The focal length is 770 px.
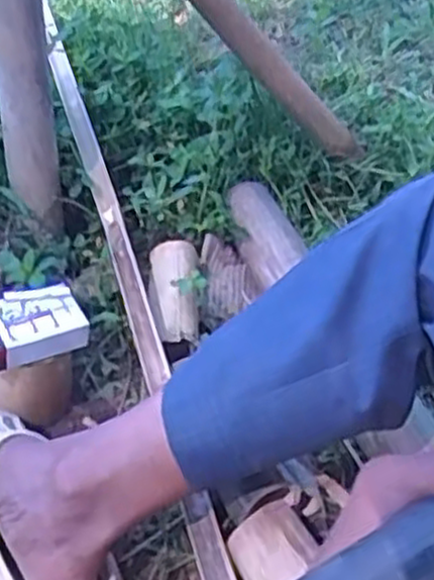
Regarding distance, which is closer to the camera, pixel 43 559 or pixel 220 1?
pixel 43 559

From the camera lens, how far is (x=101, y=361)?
0.837 meters

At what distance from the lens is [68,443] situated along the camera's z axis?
60.7 centimetres

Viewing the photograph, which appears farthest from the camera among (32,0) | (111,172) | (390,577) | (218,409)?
(111,172)

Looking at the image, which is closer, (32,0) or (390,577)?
(390,577)

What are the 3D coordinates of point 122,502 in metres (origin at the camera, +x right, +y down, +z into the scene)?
(-0.070, 0.156, 0.595)

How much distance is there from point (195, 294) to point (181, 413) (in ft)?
0.861

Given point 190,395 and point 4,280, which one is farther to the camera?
point 4,280

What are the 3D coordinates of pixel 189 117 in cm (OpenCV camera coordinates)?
(-3.7, -22.5, 99.4)

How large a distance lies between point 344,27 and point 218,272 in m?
0.613

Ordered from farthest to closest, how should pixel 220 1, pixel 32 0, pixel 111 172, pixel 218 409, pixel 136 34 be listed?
pixel 136 34, pixel 111 172, pixel 220 1, pixel 32 0, pixel 218 409

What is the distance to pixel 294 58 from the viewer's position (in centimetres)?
124.3

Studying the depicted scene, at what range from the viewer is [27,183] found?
85.3cm

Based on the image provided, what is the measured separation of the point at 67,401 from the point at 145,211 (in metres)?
0.239

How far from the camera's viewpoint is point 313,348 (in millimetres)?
559

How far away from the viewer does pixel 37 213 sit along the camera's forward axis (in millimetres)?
875

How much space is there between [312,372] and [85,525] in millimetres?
205

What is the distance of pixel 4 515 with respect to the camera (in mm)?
608

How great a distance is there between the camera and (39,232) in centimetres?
88.8

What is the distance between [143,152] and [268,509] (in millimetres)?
504

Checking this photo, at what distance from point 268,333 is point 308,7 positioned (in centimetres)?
96.4

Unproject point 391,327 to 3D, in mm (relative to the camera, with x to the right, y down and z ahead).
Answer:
(119, 25, 532)

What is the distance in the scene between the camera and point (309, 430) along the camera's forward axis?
55.8 centimetres
